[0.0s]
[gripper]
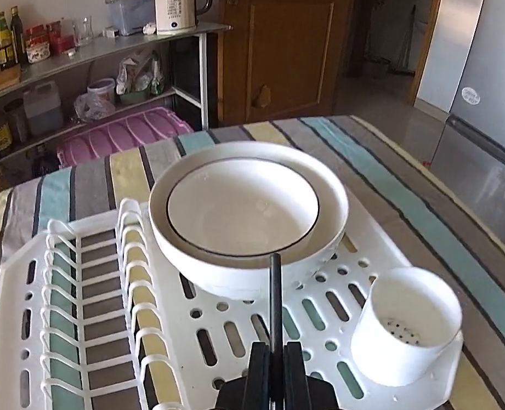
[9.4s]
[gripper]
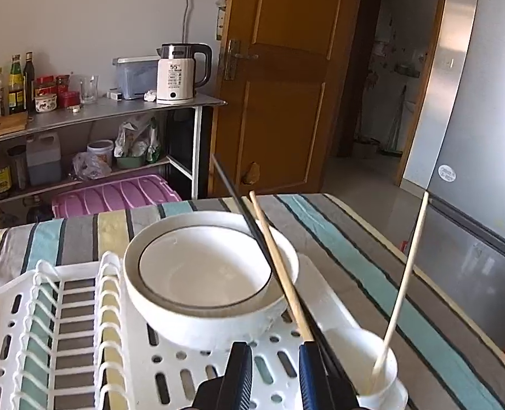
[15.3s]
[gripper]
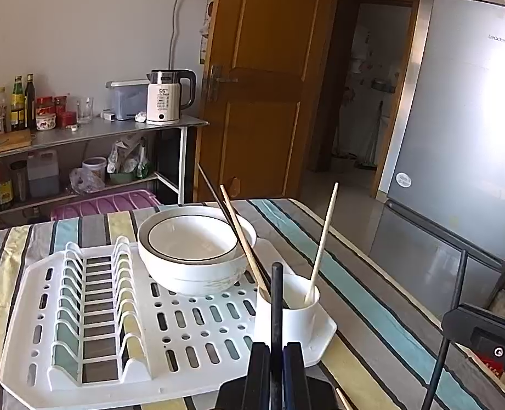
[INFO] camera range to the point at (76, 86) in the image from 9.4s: 52.4 in.
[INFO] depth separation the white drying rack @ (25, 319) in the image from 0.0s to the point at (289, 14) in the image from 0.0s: 45.8 in.
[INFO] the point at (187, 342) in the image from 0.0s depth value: 9.5 in.
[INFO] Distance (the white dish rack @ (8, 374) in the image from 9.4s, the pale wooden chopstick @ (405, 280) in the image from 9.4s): 13.8 in.
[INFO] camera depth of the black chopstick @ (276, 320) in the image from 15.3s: 4.7 in.
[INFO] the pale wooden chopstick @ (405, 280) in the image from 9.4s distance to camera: 8.8 in.
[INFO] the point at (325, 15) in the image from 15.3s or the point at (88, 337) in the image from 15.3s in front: The point at (88, 337) in the image from 15.3s.
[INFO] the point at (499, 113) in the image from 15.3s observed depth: 29.8 in.
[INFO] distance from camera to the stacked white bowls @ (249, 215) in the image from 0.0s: 11.5 in.
